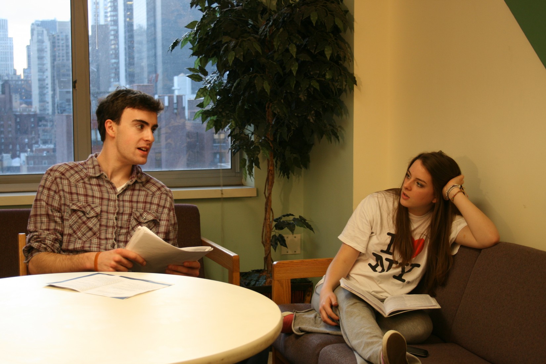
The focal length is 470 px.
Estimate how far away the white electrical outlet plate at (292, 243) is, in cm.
329.5
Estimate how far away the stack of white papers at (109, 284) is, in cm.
128.5
